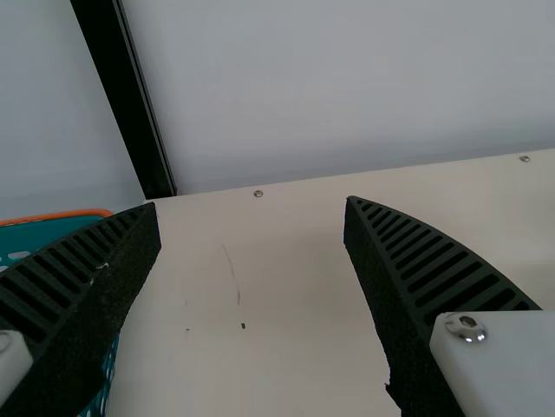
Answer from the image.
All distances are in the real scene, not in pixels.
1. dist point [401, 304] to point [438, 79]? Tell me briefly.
Between point [401, 304] and point [438, 79], the distance is 0.510 metres.
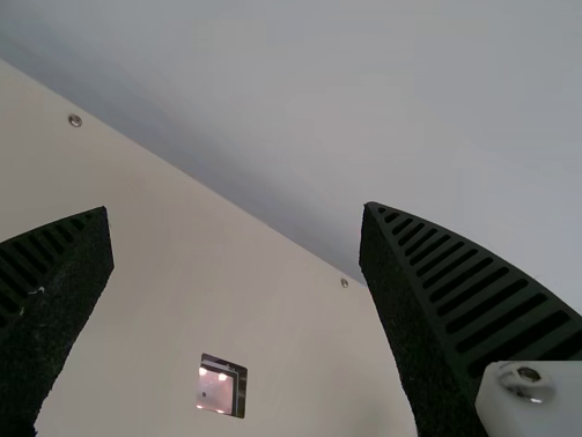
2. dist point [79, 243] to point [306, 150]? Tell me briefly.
Between point [79, 243] and point [306, 150], the distance is 0.462 metres.
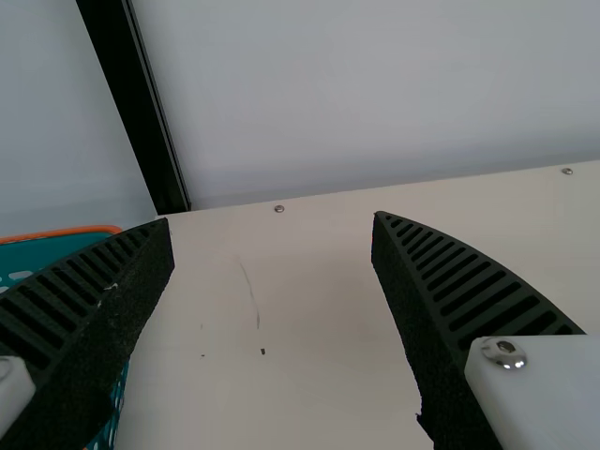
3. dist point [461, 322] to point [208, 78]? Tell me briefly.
Between point [461, 322] and point [208, 78], the distance is 0.434 metres.
